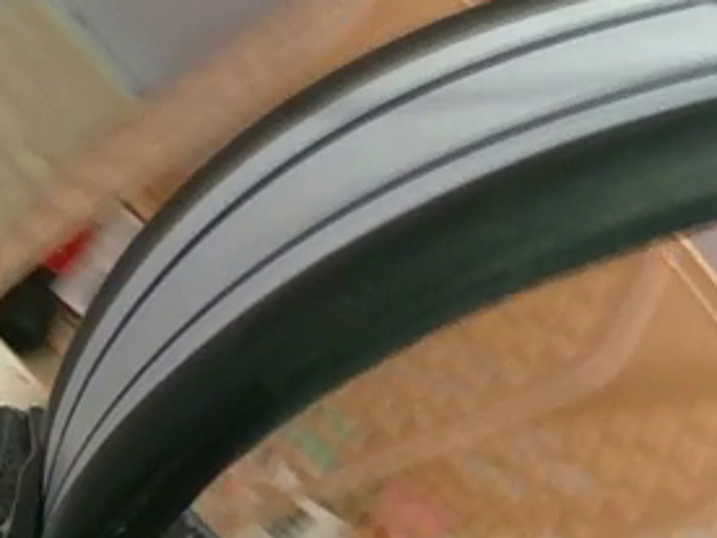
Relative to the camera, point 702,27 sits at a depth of 8.1 cm.
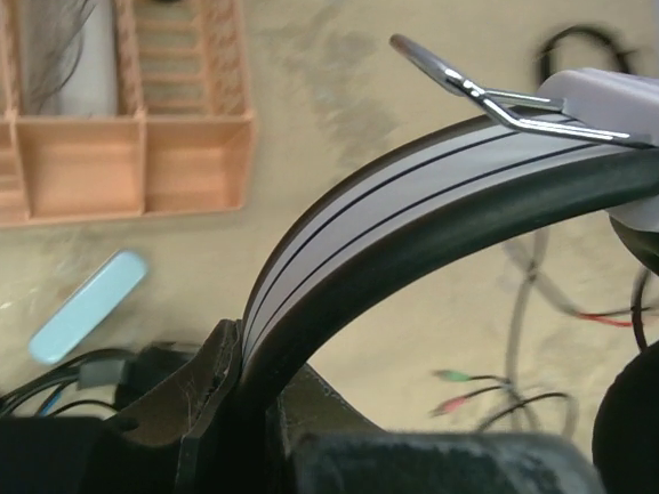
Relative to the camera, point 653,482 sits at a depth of 14.4 cm.
